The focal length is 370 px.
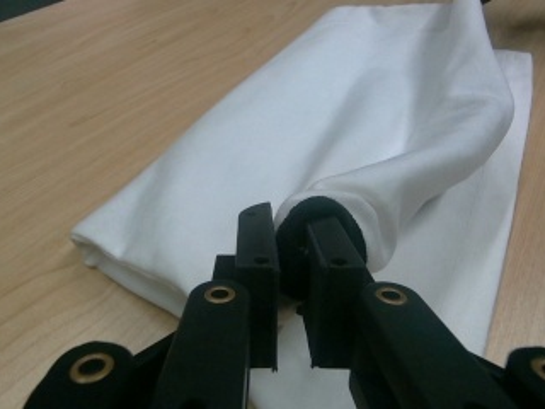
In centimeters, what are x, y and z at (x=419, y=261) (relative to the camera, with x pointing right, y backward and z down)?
(7.0, -18.2, 2.7)

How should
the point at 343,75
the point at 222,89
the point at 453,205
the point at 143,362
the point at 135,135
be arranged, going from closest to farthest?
the point at 143,362
the point at 453,205
the point at 135,135
the point at 343,75
the point at 222,89

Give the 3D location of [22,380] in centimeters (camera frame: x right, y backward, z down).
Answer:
(-10.0, -14.1, 7.1)

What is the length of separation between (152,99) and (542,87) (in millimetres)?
305

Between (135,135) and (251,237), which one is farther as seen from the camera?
(135,135)

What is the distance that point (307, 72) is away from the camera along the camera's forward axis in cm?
27.3

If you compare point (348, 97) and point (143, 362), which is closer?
point (143, 362)

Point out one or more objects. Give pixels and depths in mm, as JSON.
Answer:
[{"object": "bunched cloth", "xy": [363, 128], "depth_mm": 221}]

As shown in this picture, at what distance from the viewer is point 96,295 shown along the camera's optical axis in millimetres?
168

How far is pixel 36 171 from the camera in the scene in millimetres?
227

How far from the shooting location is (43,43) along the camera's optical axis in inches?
14.15

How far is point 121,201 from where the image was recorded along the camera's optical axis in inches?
7.26

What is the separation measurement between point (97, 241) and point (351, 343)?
13.6 centimetres

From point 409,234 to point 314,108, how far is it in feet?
0.34

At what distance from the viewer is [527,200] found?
216mm

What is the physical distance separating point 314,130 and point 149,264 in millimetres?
129

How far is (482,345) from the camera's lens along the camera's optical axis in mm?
156

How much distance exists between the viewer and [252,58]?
336mm
